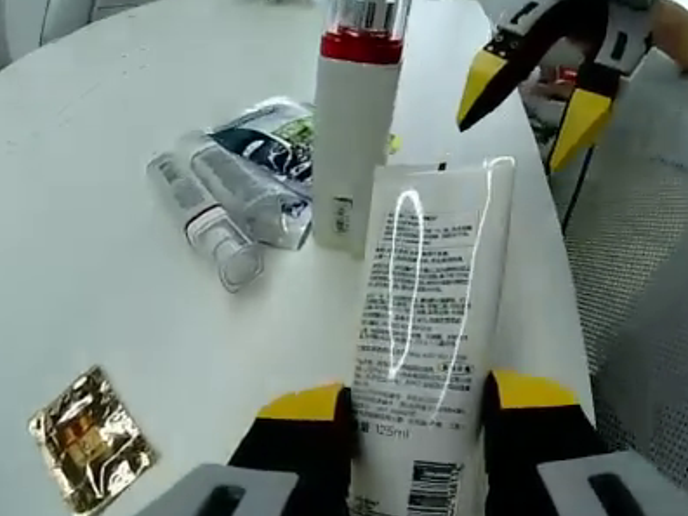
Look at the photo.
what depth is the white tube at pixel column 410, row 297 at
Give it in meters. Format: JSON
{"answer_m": 0.112}
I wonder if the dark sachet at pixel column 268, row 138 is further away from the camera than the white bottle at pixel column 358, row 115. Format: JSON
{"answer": true}
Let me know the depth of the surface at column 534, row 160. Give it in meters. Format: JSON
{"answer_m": 0.326}
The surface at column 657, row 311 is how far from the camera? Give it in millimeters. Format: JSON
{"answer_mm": 174}
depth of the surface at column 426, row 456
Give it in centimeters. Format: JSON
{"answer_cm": 9.5}
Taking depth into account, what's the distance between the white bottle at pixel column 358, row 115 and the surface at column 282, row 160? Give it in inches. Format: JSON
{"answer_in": 5.3}
